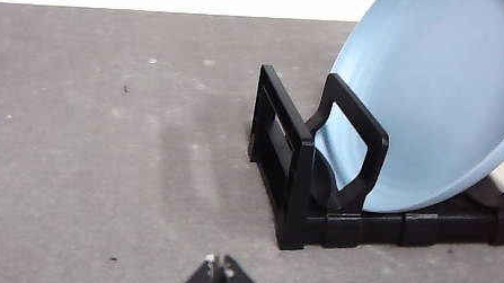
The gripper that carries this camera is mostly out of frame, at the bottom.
Does the end effector have to travel left to line up with the plate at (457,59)? Nope
Depth to the plate, please. (in cm) ~34.6 centimetres
Which direction, up or down in its own view, must the hand go to point right at the plate? Up
